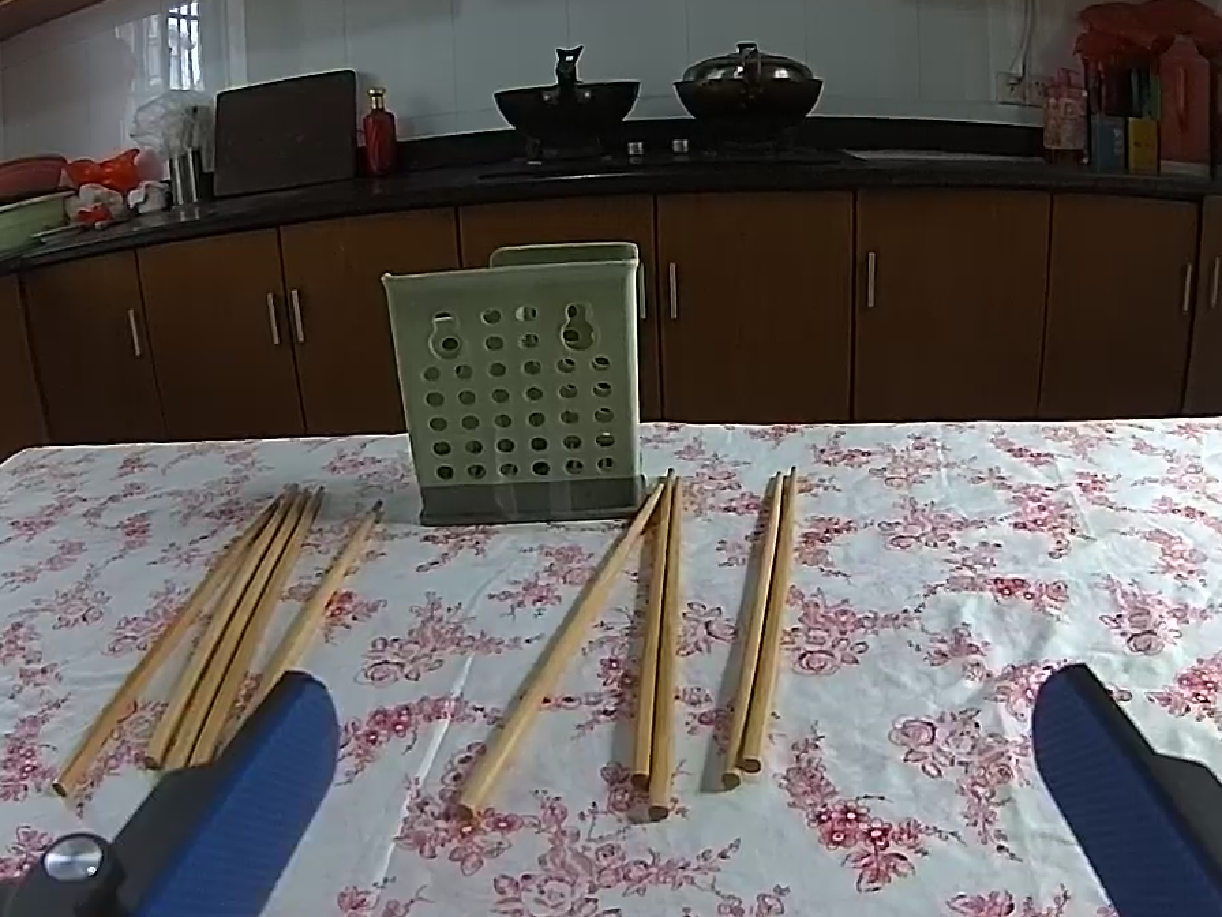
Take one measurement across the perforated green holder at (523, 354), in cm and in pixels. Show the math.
Physical size: about 12.8 cm
Opposite edges: (401, 389), (638, 378)
Size in pixels = sqrt((638 - 401)^2 + (389 - 378)^2) = 237 px
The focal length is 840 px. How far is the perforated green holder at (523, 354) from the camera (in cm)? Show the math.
Depth = focal length * physical size / size in pixels = 840 * 12.8 / 237 = 45.4 cm
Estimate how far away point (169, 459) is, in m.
0.551
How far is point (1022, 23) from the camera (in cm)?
190.1
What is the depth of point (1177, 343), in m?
1.624
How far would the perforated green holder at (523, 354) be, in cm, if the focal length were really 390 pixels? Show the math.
Depth = focal length * physical size / size in pixels = 390 * 12.8 / 237 = 21.1 cm
